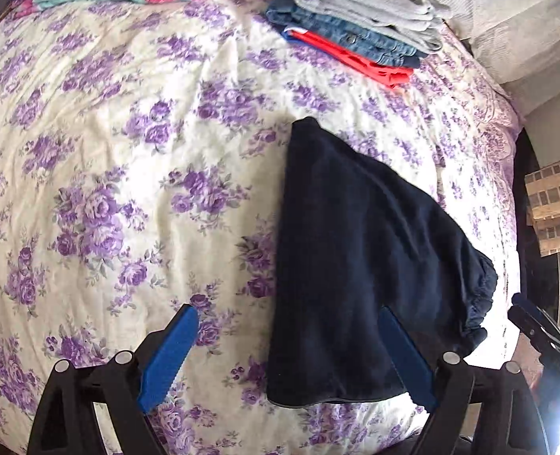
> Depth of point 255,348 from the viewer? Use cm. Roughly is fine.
Somewhere near 16 cm.
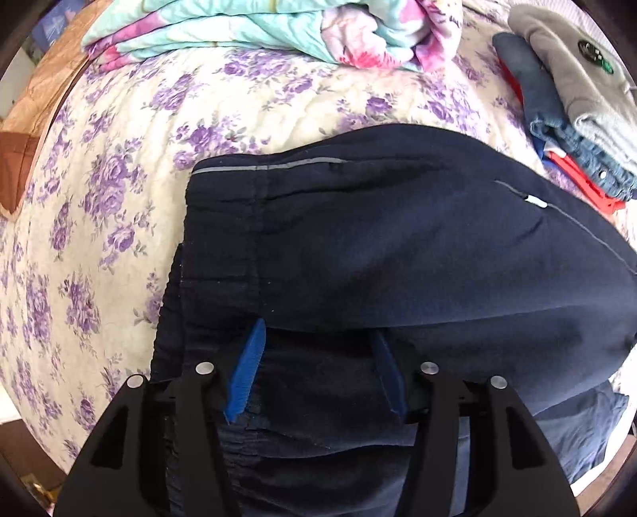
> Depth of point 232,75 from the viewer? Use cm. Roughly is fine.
Somewhere near 14 cm.
